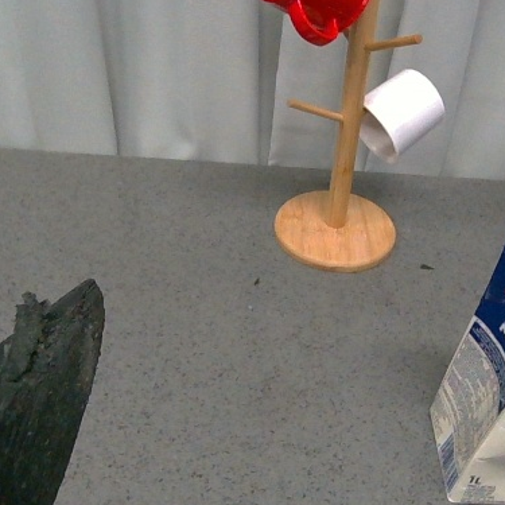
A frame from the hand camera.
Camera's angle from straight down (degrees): 50°
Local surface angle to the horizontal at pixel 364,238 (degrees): 2°
